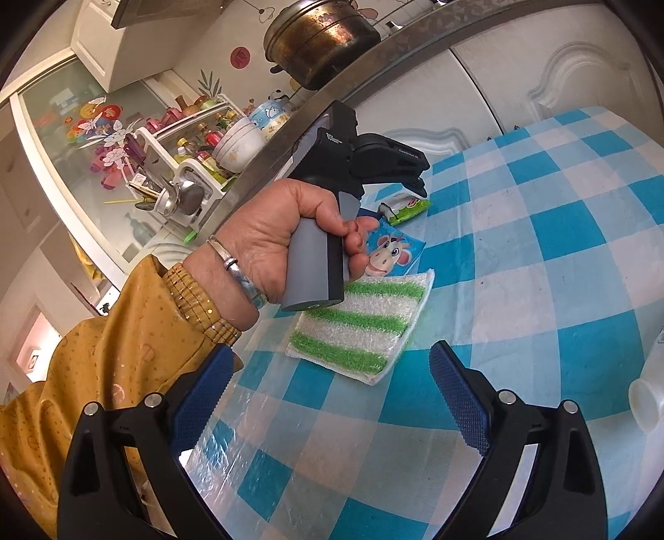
Q: What distance is the spot at (337, 366) from the camera at? Tell me briefly.
A: 18.8 centimeters.
Q: From this vantage point, how far off is the spot at (256, 444)? Tell me briefly.
A: Roughly 19.8 centimeters from the viewpoint.
Q: The spot at (153, 253) is further than the spot at (516, 200) by how much? Tell me briefly.
A: Estimated 51.6 centimeters.
Q: Compute the depth of the spot at (189, 412) in camera coordinates. Tell me briefly.
A: 6.7 centimeters from the camera.
Q: depth of the spot at (255, 273)
Tell me briefly.
A: Somewhere near 15.3 centimeters.
Q: Along the viewing direction, how far away is the spot at (467, 283)? Answer in a sentence.
A: I'd estimate 17.6 centimeters.
